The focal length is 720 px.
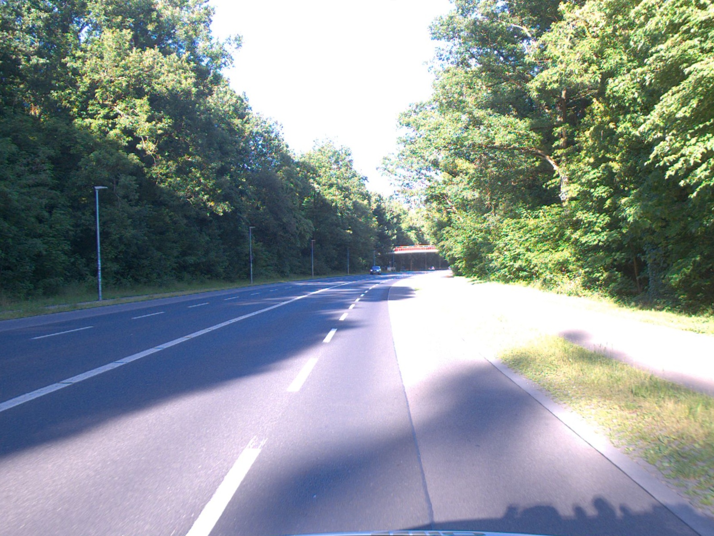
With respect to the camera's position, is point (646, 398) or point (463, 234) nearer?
point (646, 398)

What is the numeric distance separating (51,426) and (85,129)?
38.0 m

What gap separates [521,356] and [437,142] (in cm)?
2858

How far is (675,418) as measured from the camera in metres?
7.20

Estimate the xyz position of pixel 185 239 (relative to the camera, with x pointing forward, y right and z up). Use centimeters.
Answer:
(6043, -1417, 227)

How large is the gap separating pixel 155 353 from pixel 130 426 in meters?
6.10

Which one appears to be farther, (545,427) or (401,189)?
(401,189)

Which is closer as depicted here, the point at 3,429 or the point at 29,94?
the point at 3,429

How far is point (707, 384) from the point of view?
9346 mm

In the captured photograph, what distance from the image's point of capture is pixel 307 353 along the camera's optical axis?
1310 centimetres

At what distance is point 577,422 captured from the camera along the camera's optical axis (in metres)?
7.33

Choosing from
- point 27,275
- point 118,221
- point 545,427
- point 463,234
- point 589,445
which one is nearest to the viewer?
point 589,445

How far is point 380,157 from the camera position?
79.7 meters

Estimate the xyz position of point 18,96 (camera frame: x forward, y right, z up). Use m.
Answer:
(41.88, -19.26, 9.28)

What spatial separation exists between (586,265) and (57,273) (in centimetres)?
2545

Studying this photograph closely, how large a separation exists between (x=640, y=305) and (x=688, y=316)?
6.15 m

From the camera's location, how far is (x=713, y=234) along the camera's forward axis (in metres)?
22.0

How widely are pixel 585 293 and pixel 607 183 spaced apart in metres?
5.67

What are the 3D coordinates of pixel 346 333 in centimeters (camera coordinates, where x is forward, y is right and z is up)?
(1701, -24, -147)

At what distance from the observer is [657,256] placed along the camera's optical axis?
77.1 ft

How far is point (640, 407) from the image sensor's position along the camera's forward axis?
7.72 metres

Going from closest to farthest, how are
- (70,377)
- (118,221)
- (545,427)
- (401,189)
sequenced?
(545,427)
(70,377)
(118,221)
(401,189)

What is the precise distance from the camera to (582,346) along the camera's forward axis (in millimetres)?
12665
